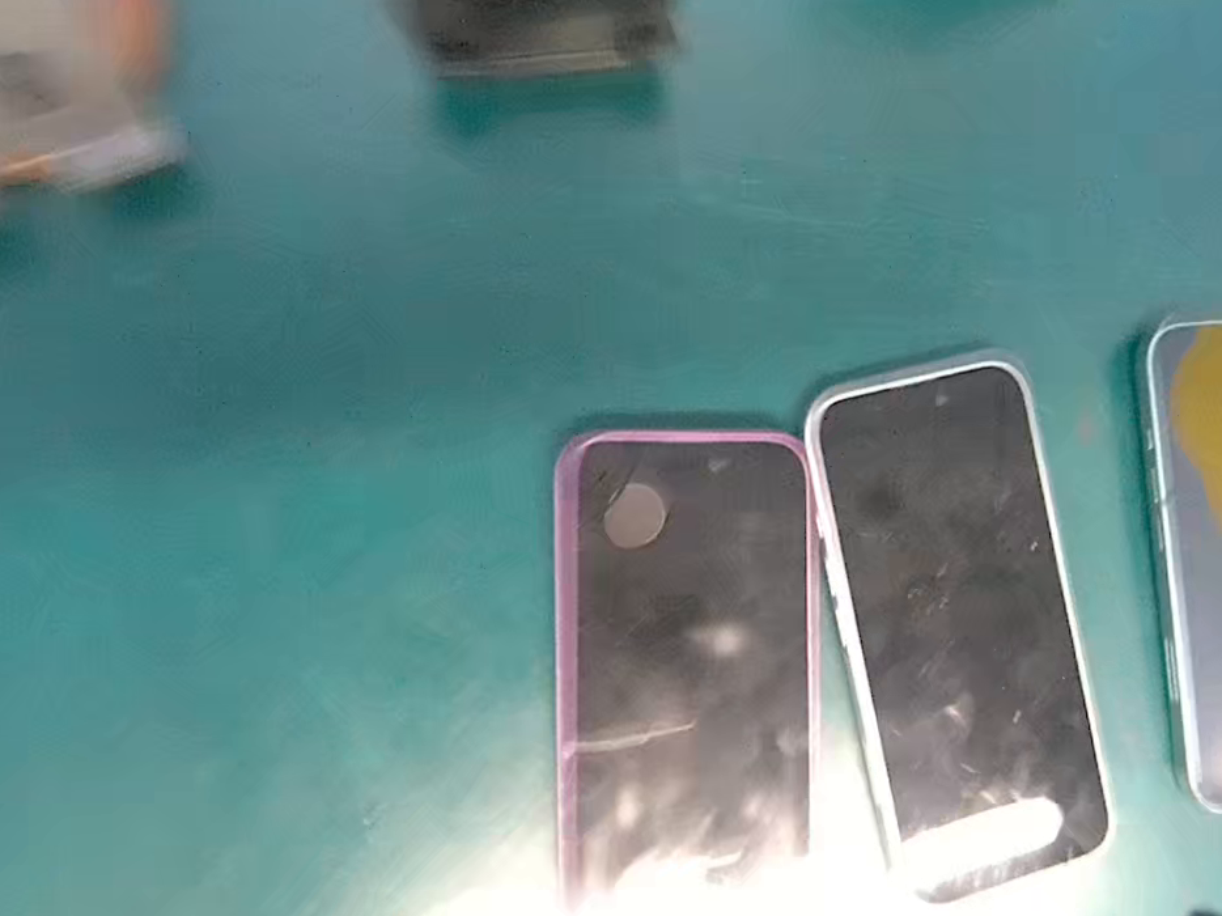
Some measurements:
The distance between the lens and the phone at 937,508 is 10 inches.
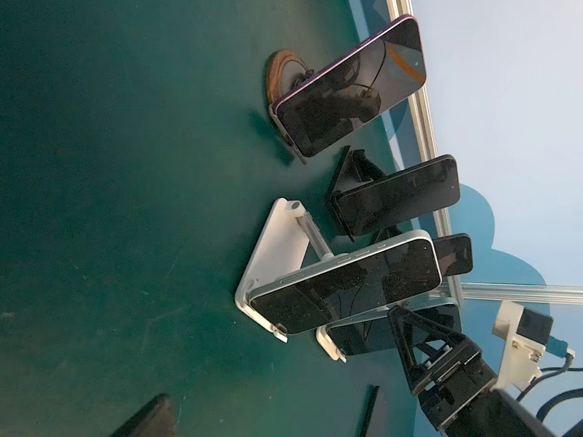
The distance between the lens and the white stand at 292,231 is 12 inches.
